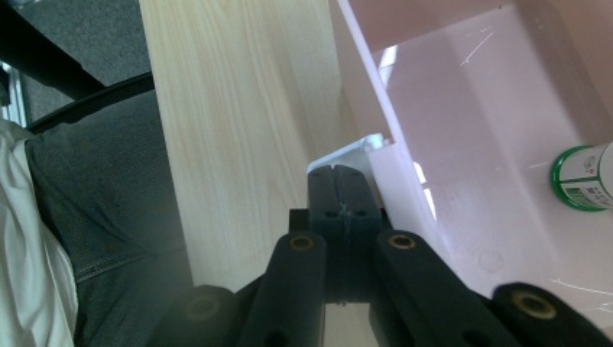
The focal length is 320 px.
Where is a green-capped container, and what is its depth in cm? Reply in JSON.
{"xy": [587, 177], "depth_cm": 15.8}
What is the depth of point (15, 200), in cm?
28.0
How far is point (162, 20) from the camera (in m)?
0.247
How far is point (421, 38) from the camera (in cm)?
21.2
